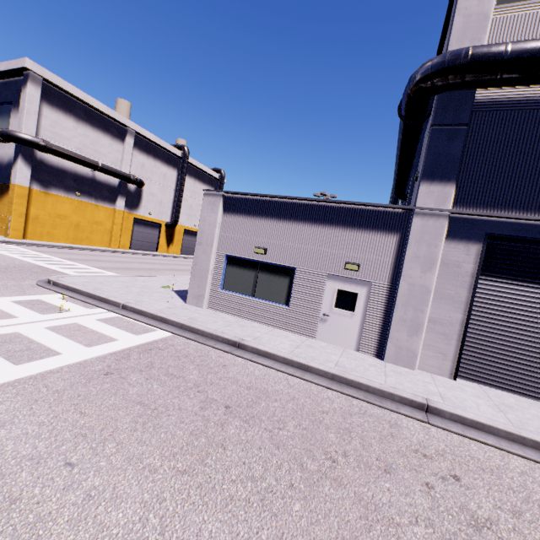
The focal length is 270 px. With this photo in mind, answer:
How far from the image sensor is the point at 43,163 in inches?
1037

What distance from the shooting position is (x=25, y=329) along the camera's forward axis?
695 centimetres

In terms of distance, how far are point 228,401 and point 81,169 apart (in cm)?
3412

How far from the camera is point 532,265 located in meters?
7.63

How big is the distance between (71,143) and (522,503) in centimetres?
3830

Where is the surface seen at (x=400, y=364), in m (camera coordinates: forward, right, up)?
(8.44, 4.07, -2.97)

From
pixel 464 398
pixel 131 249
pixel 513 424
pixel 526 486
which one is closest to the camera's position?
pixel 526 486

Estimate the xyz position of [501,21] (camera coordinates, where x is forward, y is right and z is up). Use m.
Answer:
(7.76, 6.65, 7.14)

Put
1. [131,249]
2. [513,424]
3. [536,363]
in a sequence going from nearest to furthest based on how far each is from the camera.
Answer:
1. [513,424]
2. [536,363]
3. [131,249]

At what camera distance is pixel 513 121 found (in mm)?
7621

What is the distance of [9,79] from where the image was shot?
2602 centimetres

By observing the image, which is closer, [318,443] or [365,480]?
[365,480]

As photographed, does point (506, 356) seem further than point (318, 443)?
Yes

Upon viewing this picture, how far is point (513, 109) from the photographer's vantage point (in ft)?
25.0

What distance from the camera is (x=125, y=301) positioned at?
1020cm

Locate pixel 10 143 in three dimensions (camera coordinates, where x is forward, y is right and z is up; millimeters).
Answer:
(25781, -24774, 12125)

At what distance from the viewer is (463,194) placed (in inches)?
317

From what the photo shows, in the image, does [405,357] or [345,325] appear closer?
[405,357]

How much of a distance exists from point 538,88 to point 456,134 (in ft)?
7.20

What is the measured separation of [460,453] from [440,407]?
1.18 metres

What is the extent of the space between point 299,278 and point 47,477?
8.02 metres

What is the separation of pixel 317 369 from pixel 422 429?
2.53 metres

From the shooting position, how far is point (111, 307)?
9898mm
